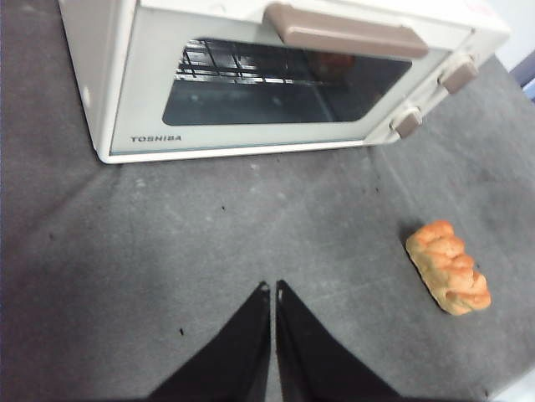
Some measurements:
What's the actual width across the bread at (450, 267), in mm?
57 mm
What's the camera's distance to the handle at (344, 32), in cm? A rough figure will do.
24 cm
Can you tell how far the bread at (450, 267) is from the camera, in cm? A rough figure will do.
41 cm
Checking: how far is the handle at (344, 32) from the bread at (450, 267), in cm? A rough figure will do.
29 cm
